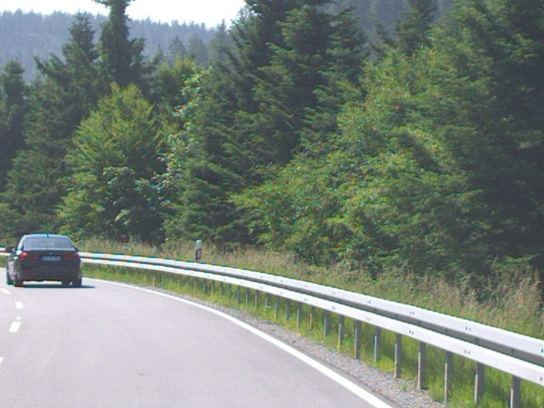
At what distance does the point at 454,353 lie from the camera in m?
26.4

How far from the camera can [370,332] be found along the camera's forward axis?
110ft

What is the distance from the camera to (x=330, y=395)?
933 inches

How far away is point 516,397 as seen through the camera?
21.3m

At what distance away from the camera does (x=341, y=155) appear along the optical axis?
76259mm

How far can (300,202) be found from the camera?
249 ft

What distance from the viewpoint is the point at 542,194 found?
2034 inches
